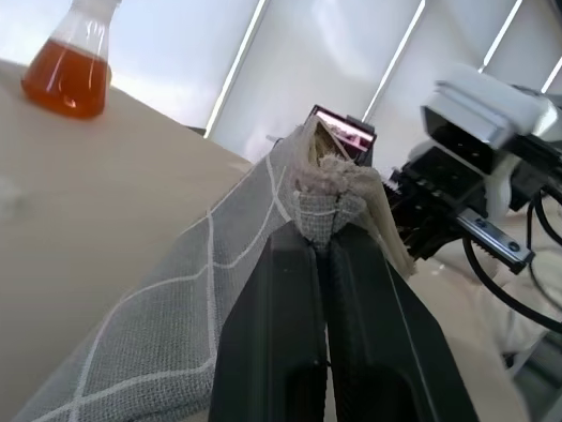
<question>Give me the depth of pixel (15, 191).</question>
<answer>roughly 31 cm</answer>
<question>In this picture, how far from the camera is the fabric at (323, 191)?</question>
<answer>roughly 8 cm</answer>
<question>Give me the depth of pixel (370, 190).</question>
<answer>roughly 9 cm</answer>
